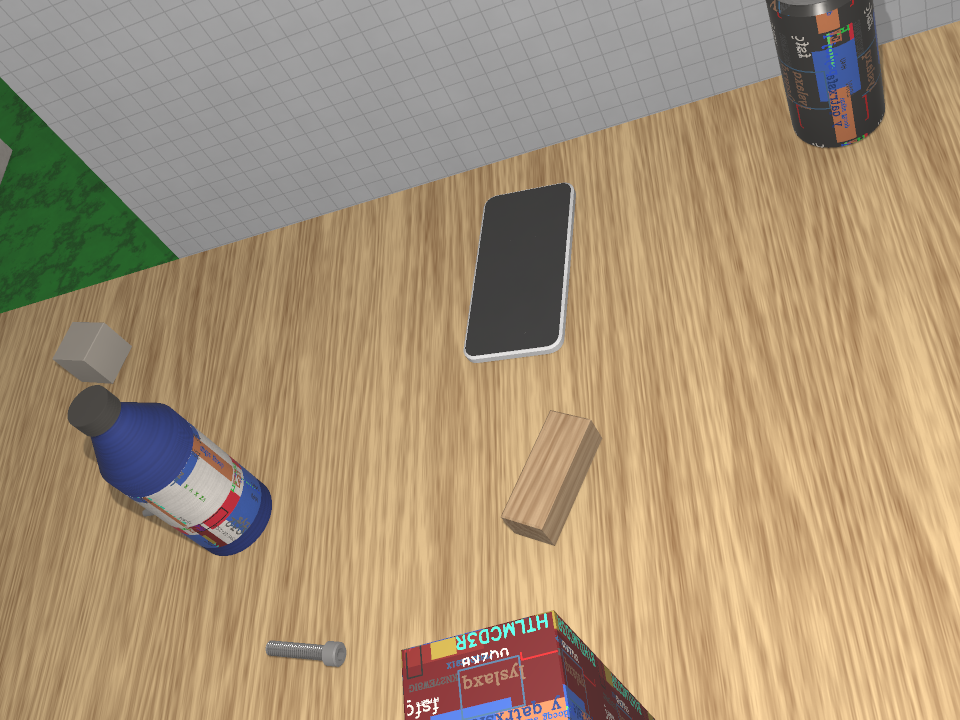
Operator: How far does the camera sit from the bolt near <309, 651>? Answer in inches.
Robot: ~26.3 inches
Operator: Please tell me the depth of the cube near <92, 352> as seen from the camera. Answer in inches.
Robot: ~34.9 inches
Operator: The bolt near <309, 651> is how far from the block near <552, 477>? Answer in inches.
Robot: ~7.6 inches
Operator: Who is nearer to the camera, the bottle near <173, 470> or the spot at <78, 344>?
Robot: the bottle near <173, 470>
